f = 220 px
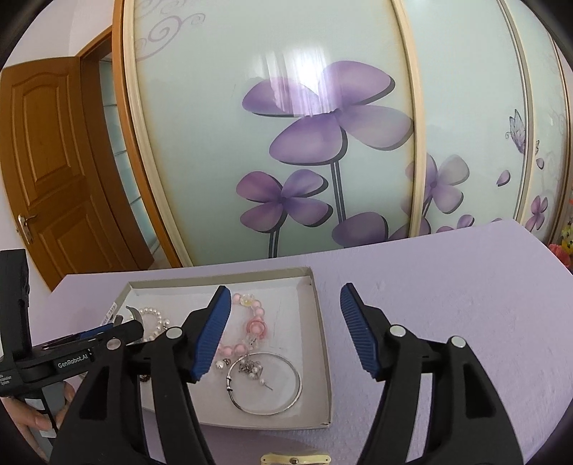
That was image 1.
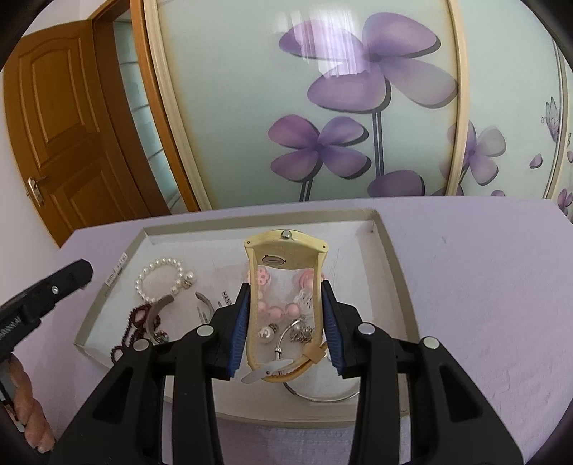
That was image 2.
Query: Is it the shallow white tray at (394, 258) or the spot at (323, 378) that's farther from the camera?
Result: The shallow white tray at (394, 258)
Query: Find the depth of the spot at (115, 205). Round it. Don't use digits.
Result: Forty-seven inches
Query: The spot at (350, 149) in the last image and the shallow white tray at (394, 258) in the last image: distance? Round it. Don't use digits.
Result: Eighteen inches
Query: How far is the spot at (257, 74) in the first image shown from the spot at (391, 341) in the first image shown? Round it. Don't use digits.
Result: Twenty-four inches
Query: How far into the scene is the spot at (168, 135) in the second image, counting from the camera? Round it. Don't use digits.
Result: Twenty-one inches
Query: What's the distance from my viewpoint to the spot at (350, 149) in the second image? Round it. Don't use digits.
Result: Twenty-two inches
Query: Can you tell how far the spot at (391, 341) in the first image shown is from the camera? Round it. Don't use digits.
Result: Three inches
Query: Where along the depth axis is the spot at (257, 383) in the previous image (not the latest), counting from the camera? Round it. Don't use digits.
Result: Seven inches
